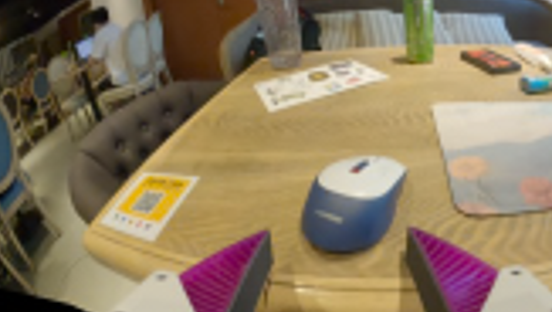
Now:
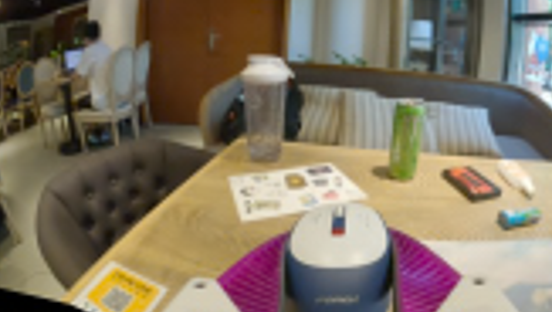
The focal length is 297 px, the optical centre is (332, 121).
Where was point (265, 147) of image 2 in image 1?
[287, 58]
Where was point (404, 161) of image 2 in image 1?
[420, 44]
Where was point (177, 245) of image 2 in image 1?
[208, 142]
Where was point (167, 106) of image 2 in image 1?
[188, 69]
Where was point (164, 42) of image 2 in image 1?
[173, 9]
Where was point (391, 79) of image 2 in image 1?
out of view
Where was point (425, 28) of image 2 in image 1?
out of view
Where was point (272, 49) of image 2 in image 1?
out of view
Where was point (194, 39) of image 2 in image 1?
out of view
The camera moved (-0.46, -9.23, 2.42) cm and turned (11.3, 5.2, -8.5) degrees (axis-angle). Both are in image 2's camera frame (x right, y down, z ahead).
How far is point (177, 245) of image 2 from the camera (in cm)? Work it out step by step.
In image 1: (208, 142)
Lens distortion: too large to triangulate
Depth ≈ 33.2 cm
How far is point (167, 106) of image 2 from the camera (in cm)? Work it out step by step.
In image 1: (188, 69)
Lens distortion: too large to triangulate
Depth ≈ 319.2 cm
